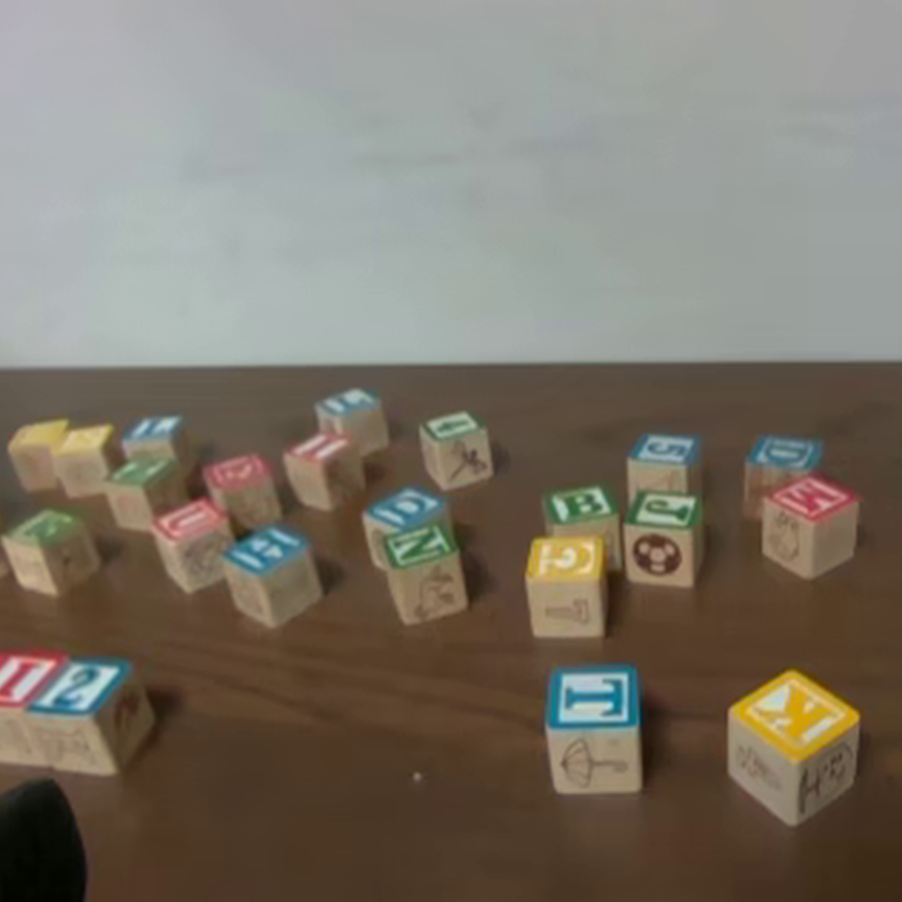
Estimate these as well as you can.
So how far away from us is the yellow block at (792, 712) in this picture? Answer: I'd estimate 29.5 cm.
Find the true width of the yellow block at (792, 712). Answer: 2.7 cm wide.
